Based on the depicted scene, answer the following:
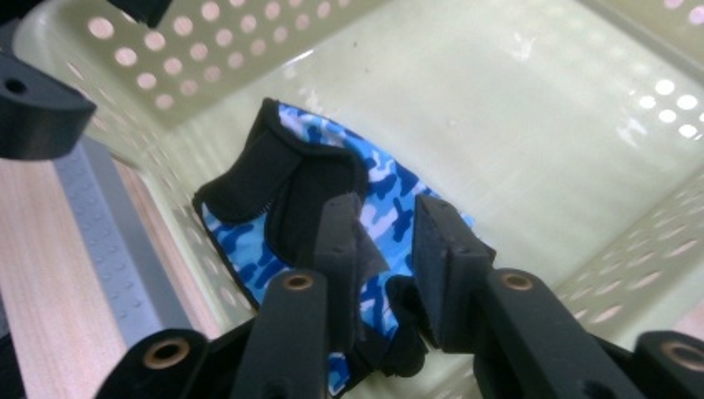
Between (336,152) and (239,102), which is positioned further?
(239,102)

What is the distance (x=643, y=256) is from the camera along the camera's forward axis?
0.117 m

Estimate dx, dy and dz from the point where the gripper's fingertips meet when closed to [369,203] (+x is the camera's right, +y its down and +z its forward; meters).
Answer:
(-0.001, -0.005, 0.038)

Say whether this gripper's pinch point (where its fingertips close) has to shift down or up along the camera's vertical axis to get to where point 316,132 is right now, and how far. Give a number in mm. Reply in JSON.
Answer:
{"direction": "up", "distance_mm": 37}

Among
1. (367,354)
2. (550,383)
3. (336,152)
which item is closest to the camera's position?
(550,383)

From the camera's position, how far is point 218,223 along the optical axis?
0.157 metres

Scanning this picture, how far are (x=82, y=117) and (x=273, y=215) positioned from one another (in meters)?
0.091

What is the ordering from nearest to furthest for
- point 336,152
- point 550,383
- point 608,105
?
1. point 550,383
2. point 336,152
3. point 608,105

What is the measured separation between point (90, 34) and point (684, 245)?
0.230 metres

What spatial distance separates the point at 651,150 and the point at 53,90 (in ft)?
0.785

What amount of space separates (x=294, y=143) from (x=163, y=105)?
90 millimetres

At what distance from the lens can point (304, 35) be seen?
219mm

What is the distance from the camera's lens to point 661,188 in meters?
0.174

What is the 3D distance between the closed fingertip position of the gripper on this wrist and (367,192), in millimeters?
39

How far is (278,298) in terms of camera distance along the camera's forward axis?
0.065 meters

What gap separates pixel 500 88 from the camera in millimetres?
205

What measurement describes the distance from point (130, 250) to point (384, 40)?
0.615ft

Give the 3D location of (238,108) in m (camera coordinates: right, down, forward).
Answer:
(-0.067, -0.054, 0.214)

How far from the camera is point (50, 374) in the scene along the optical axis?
0.552 feet

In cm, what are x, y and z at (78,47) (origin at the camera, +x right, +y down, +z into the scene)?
(-11.7, -6.5, 15.3)

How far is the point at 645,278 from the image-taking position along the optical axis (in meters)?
0.099

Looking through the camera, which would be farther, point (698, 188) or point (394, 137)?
point (394, 137)

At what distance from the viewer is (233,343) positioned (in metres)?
0.064

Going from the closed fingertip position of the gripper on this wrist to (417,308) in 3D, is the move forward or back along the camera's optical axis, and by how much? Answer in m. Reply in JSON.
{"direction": "forward", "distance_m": 0.024}

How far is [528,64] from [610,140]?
6.2cm

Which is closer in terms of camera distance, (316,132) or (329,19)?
(316,132)

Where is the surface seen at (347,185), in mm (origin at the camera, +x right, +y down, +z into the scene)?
(-1, -6, 155)
